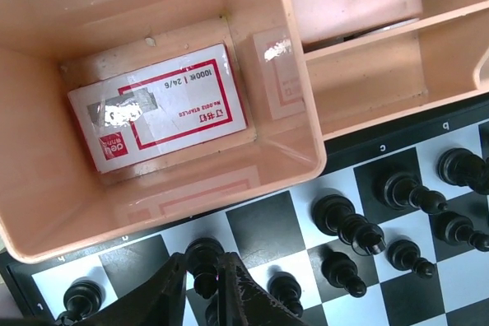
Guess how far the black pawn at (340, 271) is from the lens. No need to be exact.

171 millimeters

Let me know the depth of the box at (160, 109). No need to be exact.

150 millimeters

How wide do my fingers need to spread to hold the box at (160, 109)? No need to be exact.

36 millimeters

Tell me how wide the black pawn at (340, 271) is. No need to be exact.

15 millimeters

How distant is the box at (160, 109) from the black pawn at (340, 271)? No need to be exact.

112 millimeters

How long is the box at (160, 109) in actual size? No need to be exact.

67 millimeters

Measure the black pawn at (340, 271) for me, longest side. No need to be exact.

25 millimeters

